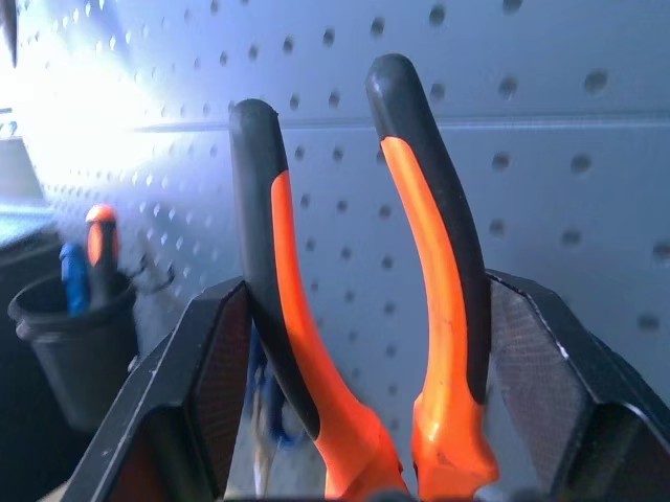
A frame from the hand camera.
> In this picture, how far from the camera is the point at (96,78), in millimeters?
310 mm.
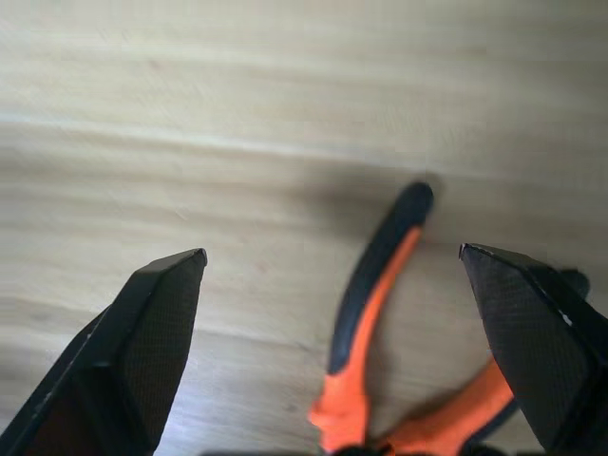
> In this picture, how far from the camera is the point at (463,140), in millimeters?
158 mm.
